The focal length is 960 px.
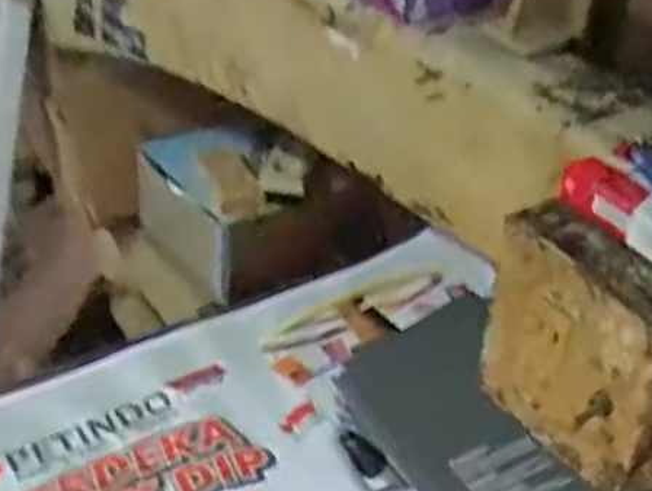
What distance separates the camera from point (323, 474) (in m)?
0.791

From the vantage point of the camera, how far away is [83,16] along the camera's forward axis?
1276mm

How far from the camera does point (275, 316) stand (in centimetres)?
102.6

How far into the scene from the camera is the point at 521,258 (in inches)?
21.25

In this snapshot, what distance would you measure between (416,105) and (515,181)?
11.3cm

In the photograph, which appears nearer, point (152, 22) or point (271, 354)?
point (271, 354)

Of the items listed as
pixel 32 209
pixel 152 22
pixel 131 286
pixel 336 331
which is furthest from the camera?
pixel 32 209

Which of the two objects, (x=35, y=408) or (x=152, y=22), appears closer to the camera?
(x=35, y=408)

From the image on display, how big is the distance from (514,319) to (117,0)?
2.677ft

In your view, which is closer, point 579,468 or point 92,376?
point 579,468

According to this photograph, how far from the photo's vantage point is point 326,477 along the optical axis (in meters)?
0.789

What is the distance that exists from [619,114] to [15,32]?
1.027 metres

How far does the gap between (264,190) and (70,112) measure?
37.7 cm

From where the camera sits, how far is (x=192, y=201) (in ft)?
4.126

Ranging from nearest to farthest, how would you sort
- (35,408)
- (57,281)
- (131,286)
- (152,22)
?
(35,408), (152,22), (131,286), (57,281)

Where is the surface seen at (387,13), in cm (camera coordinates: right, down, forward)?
(4.9, -18.4, 76.2)

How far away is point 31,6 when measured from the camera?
1.386 m

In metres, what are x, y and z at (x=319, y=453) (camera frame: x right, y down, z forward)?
(-0.005, 0.174, 0.807)

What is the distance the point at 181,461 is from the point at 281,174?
544 mm

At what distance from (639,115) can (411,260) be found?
0.434 meters

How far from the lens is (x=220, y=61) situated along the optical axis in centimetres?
102.2

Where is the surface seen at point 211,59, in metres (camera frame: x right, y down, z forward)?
(-0.122, -0.199, 1.034)

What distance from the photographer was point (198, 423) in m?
0.828
